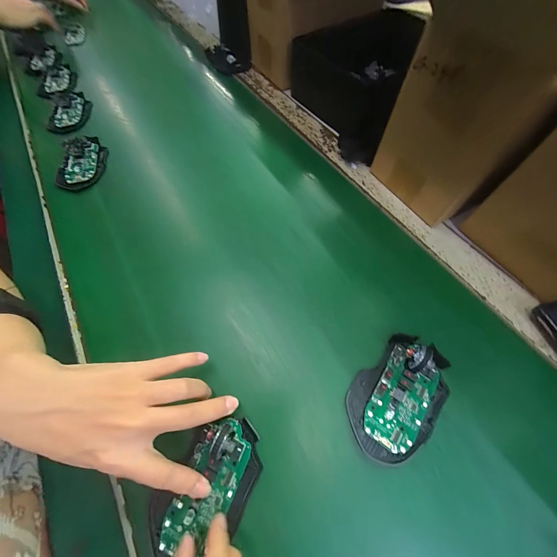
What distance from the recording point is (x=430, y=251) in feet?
1.016

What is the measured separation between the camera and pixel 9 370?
0.550 ft

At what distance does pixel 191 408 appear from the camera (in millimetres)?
190

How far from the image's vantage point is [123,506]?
0.689ft

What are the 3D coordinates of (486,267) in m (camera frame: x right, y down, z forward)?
(0.255, -0.013, 0.297)

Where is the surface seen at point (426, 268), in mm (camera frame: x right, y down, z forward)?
(211, -14, 343)

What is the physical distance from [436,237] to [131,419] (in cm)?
37.7

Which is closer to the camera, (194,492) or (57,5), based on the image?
(194,492)

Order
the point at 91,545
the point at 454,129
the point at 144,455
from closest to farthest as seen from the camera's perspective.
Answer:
the point at 144,455 < the point at 91,545 < the point at 454,129

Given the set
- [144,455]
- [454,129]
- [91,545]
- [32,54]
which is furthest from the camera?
[32,54]

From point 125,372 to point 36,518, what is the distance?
133 millimetres

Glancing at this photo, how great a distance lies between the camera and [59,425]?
6.34 inches

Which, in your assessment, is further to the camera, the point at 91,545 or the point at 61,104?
the point at 61,104

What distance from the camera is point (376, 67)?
56.8 centimetres

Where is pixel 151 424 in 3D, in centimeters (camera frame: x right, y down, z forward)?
(-9.2, 10.6, 17.6)

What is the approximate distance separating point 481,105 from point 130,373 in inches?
15.22

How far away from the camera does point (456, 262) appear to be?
30.0 cm

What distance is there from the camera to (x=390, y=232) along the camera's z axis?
0.379 metres

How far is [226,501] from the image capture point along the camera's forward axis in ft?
0.650

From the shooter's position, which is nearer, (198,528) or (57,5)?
(198,528)

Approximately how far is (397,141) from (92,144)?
1.684 feet

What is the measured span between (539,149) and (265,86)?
1.645ft

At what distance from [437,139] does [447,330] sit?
9.75 inches
